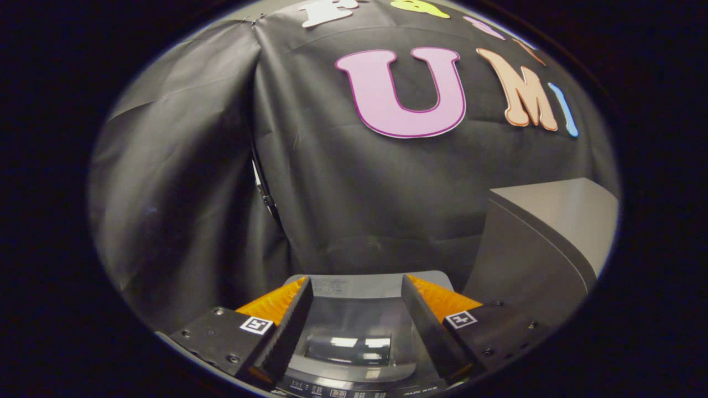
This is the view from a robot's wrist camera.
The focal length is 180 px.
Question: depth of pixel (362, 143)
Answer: 13.6 in

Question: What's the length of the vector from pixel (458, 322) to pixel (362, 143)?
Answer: 14.1 in

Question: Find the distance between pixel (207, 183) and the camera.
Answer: 11.5 in

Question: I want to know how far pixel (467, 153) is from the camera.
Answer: 11.8 in

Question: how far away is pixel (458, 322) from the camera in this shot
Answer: 2.4 in

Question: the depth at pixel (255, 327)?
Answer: 2.3 in

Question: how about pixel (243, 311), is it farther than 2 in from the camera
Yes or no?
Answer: yes

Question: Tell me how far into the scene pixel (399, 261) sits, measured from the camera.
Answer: 16.5 in

